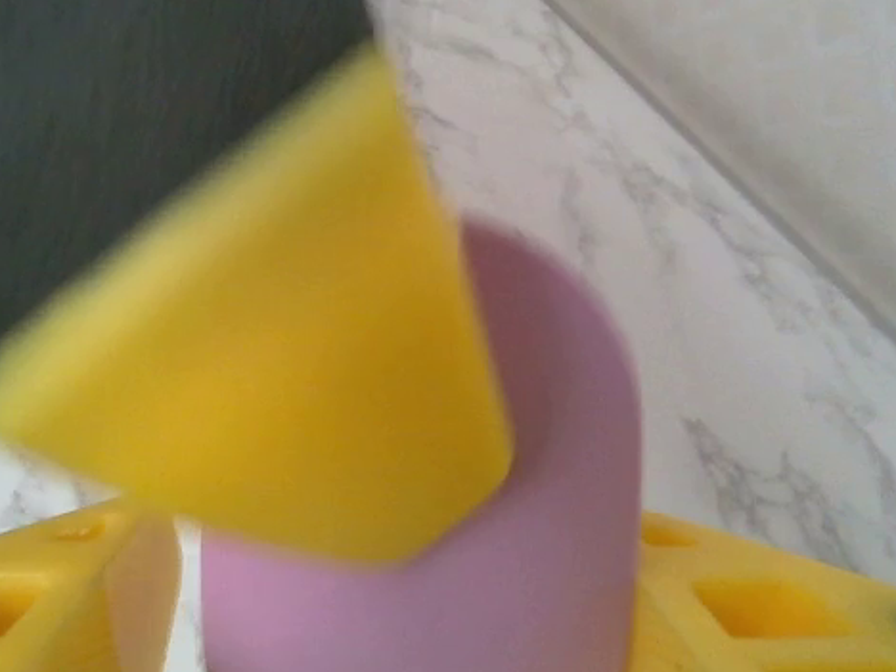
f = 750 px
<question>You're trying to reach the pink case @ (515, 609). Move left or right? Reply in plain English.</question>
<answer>Right, that's it.</answer>
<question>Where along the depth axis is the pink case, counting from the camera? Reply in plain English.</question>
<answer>6.2 centimeters.</answer>
